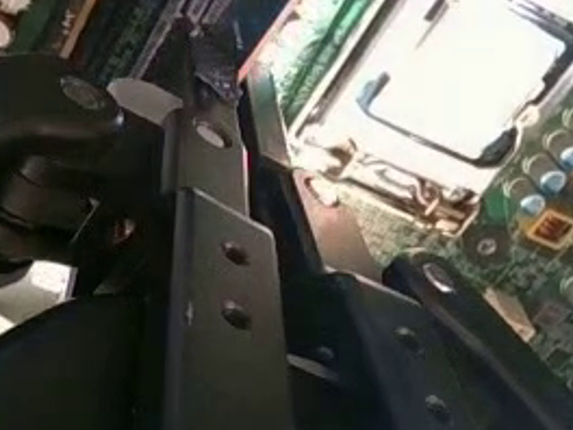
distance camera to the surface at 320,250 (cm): 11.3
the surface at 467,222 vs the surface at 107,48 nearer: surface at 107,48
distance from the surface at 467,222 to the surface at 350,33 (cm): 6.0
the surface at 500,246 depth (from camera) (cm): 22.8
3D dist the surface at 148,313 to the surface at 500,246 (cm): 15.6
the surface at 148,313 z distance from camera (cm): 8.7
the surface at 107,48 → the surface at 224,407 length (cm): 11.5
